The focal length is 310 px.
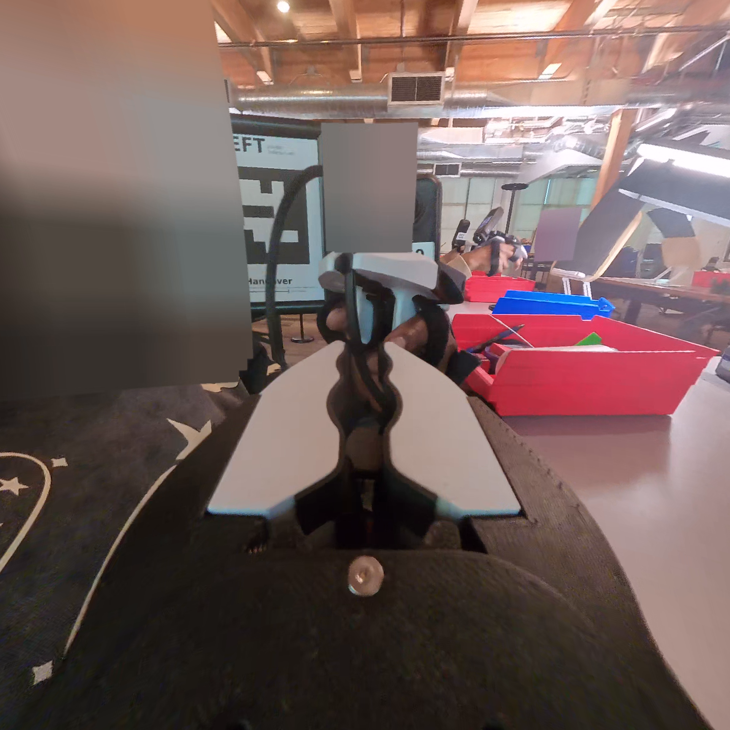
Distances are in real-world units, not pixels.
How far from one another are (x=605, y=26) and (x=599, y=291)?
3069 millimetres

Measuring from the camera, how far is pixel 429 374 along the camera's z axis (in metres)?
0.105

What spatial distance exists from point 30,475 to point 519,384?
1.481 feet

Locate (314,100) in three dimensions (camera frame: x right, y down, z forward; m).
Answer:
(-0.635, -3.314, 3.832)

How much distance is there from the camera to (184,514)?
0.062 meters

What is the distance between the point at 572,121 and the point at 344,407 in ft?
21.579

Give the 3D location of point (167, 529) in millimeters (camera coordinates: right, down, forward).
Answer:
(-39, 32, 60)

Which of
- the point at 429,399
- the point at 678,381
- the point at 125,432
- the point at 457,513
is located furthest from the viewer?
the point at 678,381

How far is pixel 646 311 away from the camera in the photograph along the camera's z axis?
10.180 ft

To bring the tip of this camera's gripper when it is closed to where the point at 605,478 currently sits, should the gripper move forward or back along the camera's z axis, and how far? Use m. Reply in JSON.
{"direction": "forward", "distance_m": 0.174}

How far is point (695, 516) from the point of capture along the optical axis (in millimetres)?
276

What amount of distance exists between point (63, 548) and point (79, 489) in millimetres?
30

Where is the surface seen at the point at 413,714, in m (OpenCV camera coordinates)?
(0.006, 0.043, 0.037)

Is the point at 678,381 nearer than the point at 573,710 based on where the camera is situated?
No

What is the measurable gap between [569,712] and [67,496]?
22.2 centimetres

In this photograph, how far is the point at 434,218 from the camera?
238 mm

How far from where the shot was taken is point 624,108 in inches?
148.07

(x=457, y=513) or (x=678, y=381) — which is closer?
(x=457, y=513)

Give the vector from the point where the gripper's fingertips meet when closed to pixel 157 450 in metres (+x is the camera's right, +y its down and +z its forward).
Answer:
(-0.143, 0.067, 0.066)

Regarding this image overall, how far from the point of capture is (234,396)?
328 mm

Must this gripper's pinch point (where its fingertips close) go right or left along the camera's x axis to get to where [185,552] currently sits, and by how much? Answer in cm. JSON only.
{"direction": "left", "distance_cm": 3.3}

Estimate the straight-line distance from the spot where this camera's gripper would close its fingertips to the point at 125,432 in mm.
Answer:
179

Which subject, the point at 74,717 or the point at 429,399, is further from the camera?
the point at 429,399

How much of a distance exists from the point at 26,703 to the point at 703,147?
3.652 feet

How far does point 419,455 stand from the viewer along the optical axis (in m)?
0.076

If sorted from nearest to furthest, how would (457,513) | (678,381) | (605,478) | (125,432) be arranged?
(457,513) < (125,432) < (605,478) < (678,381)

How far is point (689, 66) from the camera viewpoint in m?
3.510
